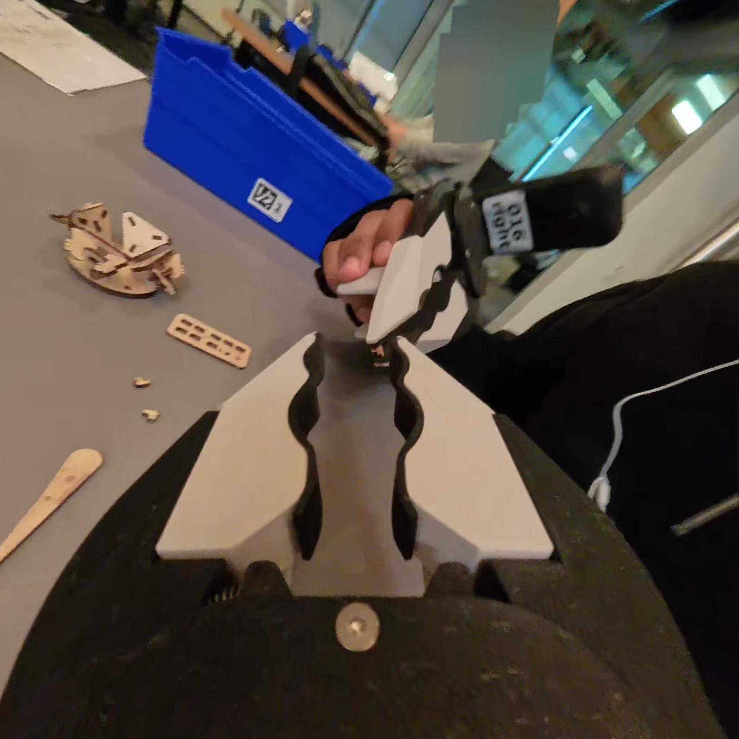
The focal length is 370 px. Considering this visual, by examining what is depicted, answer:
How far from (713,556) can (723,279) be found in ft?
0.69

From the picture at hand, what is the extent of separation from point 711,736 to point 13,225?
336 millimetres

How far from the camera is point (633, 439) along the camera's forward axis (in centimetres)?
28.3

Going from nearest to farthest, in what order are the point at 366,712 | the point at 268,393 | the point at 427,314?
the point at 366,712
the point at 268,393
the point at 427,314

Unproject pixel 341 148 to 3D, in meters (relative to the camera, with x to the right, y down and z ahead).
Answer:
(-0.042, -0.325, 0.547)

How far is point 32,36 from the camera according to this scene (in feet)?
1.29

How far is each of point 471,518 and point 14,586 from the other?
155 mm

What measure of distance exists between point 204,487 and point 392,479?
22.0cm

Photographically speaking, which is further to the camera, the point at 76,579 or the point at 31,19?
the point at 31,19

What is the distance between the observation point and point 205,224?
14.07 inches

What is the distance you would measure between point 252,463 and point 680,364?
1.085ft

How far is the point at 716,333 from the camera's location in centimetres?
27.6

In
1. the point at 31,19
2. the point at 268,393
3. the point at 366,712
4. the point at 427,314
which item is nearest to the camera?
the point at 366,712

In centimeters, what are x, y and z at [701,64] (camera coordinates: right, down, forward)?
(244.2, -225.0, 280.3)

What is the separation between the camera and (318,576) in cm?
18.9

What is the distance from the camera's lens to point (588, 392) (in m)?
0.33

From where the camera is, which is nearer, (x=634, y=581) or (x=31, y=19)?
(x=634, y=581)

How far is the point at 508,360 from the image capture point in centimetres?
42.1

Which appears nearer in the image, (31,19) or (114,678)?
(114,678)

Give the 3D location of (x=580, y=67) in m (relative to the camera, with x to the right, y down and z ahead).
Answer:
(2.647, -3.805, 4.755)

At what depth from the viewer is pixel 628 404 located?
0.29m

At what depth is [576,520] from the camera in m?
0.07

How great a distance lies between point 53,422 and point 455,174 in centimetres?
199.5
